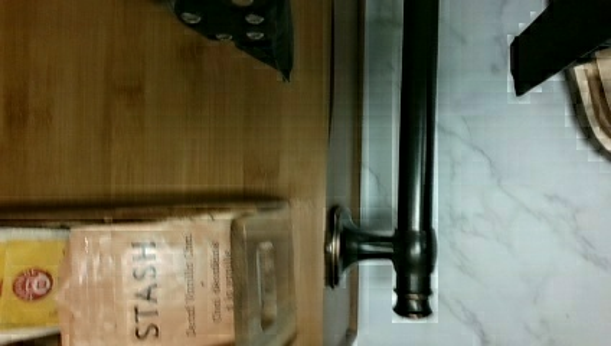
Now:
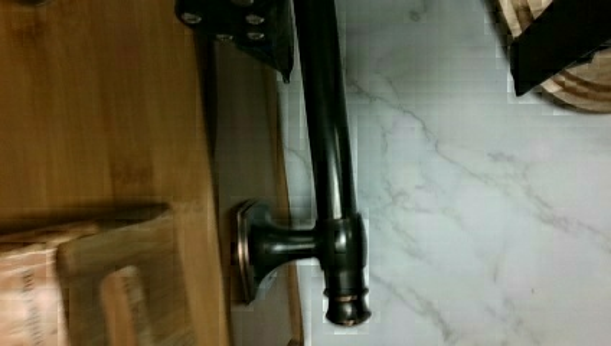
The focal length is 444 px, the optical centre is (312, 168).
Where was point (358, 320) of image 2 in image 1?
[421, 315]
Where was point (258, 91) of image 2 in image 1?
[353, 114]
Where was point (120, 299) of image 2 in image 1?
[262, 266]
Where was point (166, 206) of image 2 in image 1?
[288, 201]
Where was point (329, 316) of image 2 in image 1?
[396, 309]
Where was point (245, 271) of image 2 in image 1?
[335, 261]
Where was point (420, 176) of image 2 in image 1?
[479, 204]
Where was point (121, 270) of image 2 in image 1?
[264, 244]
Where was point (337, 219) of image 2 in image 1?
[415, 230]
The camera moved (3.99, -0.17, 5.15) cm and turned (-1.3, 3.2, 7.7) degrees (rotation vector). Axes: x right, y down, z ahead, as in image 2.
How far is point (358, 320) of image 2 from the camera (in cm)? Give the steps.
Same point in image 1: (421, 315)
Lens distortion: small
With the camera's turn undone = (421, 315) rotated by (1.3, -3.2, -7.7) degrees = (412, 288)
Shift in x = 412 - 358 = 54 px
Pixels from centre = 412 - 312 = 100 px
Depth = (focal length * move right - pixels from centre * move ahead) / shift = (444 * 3.99 - 100 * 5.15) / 54 = (1771.56 - 515) / 54 = 1256.56 / 54 = 23.3 cm
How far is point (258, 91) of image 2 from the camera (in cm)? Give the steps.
Same point in image 1: (353, 114)
Lens distortion: small
With the camera's turn undone = (353, 114) rotated by (1.3, -3.2, -7.7) degrees = (320, 101)
Shift in x = 320 - 258 = 62 px
Pixels from centre = 320 - 312 = 8 px
Depth = (focal length * move right - pixels from centre * move ahead) / shift = (444 * 3.99 - 8 * 5.15) / 62 = (1771.56 - 41.2) / 62 = 1730.36 / 62 = 27.9 cm
